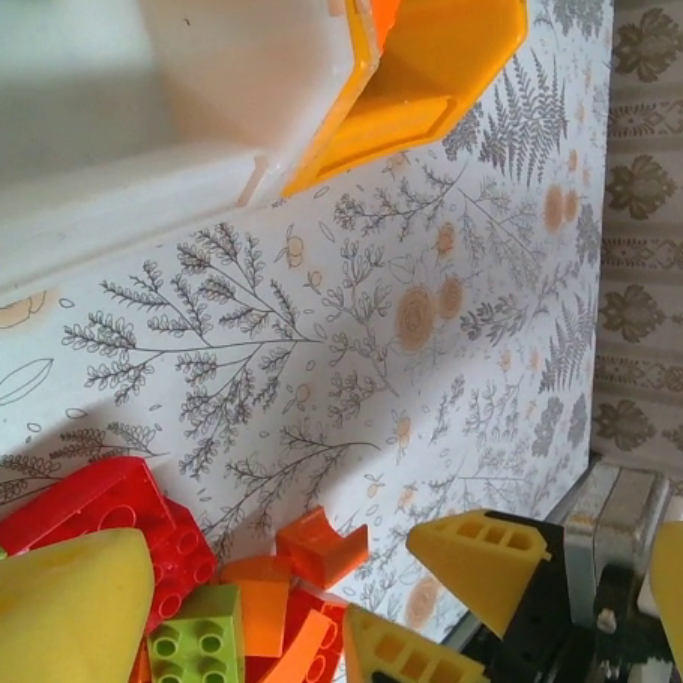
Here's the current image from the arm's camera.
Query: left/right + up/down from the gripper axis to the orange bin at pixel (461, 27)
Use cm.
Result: 2.8 cm to the right, 8.3 cm up
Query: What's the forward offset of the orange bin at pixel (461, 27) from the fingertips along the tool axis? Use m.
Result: 0.216 m
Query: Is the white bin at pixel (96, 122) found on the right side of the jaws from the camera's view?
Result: no
